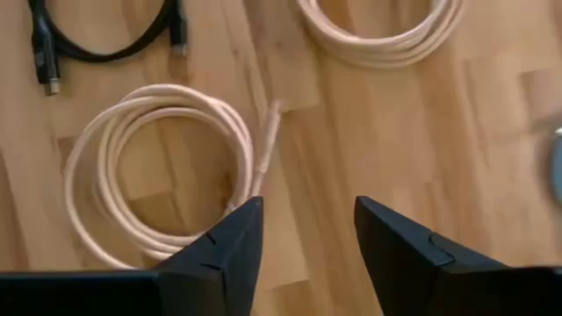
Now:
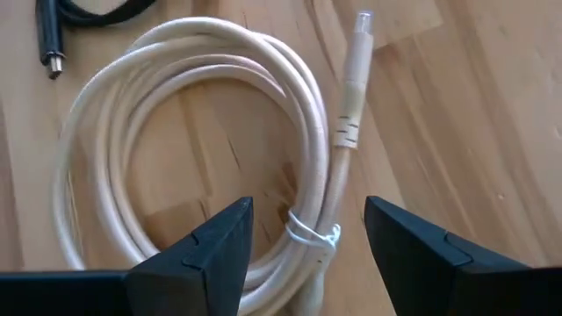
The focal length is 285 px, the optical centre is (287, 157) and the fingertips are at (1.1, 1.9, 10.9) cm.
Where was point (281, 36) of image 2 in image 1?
[228, 99]
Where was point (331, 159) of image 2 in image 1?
[252, 177]
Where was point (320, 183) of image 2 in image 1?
[247, 187]
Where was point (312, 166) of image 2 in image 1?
[243, 178]
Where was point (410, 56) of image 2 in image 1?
[301, 119]
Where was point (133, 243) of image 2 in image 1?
[128, 221]
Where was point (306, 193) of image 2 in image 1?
[239, 191]
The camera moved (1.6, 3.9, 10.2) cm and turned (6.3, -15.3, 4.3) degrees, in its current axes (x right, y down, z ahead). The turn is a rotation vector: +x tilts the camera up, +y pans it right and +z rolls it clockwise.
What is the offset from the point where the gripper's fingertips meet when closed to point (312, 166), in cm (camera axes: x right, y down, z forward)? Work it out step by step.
Match in image 1: (243, 178)
Lens distortion: small
With the camera's turn undone = (243, 178) rotated by (-6.3, 15.3, -4.3) degrees = (322, 210)
Parallax in y = 210 − 166 = 44 px
Pixels from centre = 210 − 157 = 53 px
Depth = (focal length × move down − pixels from centre × move ahead) / parallax = (285 × 3.9 − 53 × 10.2) / 44 = (1111.5 − 540.6) / 44 = 570.9 / 44 = 13.0 cm
Right of the camera = (x − centre x) × depth / focal length = (312 − 287) × 13.0 / 285 = 1.1 cm
Down from the camera = (y − centre y) × depth / focal length = (166 − 157) × 13.0 / 285 = 0.4 cm
Offset = (right, down, depth) − fingertips = (1.1, 0.4, 13.0) − (1.1, 1.9, 10.9) = (0.0, -1.5, 2.1) cm
Between the fingers? no
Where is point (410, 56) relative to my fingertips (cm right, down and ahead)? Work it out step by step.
Match in image 1: (301, 119)
Lens distortion: small
With the camera's turn undone = (301, 119) rotated by (-6.3, 15.3, -4.3) degrees = (378, 146)
Parallax in y = 146 − 56 = 90 px
Pixels from centre = 146 − 157 = -11 px
Depth = (focal length × move down − pixels from centre × move ahead) / parallax = (285 × 3.9 − (-11) × 10.2) / 90 = (1111.5 − (-112.2)) / 90 = 1223.7 / 90 = 13.6 cm
Right of the camera = (x − centre x) × depth / focal length = (410 − 287) × 13.6 / 285 = 5.9 cm
Down from the camera = (y − centre y) × depth / focal length = (56 − 157) × 13.6 / 285 = -4.8 cm
Offset = (right, down, depth) − fingertips = (5.9, -4.8, 13.6) − (1.1, 1.9, 10.9) = (4.8, -6.7, 2.7) cm
Between the fingers? no
